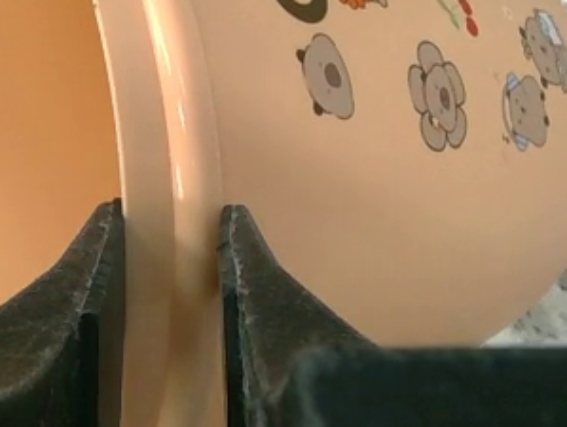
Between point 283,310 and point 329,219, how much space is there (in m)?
0.084

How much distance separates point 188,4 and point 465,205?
0.110 metres

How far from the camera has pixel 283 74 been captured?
167 millimetres

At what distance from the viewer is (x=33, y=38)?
29.7cm

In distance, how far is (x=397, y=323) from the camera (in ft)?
0.667

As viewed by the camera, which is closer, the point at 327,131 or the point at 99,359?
the point at 99,359

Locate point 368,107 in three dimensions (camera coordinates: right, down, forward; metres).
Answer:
(0.021, -0.027, 0.189)

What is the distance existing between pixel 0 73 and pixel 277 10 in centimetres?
17.5

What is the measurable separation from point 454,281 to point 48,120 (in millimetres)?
183

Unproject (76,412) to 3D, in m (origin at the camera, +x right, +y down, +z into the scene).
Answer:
(-0.019, 0.018, 0.070)

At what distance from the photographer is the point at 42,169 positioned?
1.025 ft

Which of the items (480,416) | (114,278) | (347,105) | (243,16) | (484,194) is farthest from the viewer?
(484,194)

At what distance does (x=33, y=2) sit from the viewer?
28.9cm

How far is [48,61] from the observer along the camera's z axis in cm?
30.2

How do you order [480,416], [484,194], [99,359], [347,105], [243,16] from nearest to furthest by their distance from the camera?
[480,416]
[99,359]
[243,16]
[347,105]
[484,194]

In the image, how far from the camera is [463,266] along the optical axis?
0.731ft

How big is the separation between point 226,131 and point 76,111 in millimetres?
180

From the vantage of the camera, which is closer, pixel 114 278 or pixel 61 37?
pixel 114 278

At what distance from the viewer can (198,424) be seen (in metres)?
0.154

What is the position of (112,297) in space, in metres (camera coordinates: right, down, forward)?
(-0.022, 0.011, 0.097)

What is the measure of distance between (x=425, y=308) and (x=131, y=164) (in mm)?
108

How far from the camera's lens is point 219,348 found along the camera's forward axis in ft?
0.496
